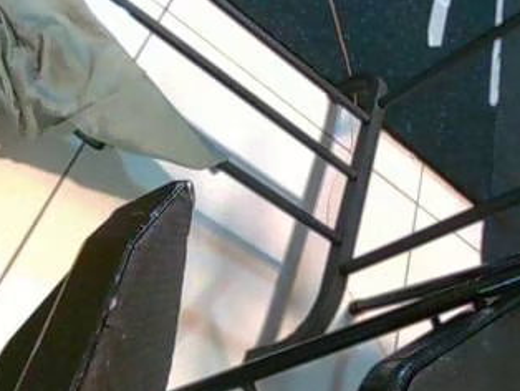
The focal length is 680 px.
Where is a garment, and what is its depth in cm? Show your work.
Pixel: (45, 68)
Edge pixels: (18, 127), (115, 42)
Apparent span = sqrt((115 - 18)**2 + (127 - 42)**2) = 129 px
Real span ~ 13.5 cm
Distance from the camera = focal length * real span / apparent span = 680 * 13.5 / 129 = 71.2 cm
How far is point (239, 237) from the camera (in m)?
0.96
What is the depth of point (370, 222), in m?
1.16
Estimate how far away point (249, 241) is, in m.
0.97
